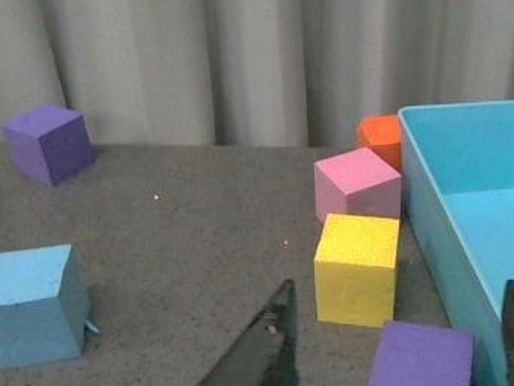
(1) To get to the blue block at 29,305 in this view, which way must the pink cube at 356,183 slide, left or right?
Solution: Left
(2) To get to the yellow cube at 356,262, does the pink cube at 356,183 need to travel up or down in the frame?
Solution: Down
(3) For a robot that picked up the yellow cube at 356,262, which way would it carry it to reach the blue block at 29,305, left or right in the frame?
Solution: Left
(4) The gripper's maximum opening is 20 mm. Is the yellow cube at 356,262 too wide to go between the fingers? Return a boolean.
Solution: True
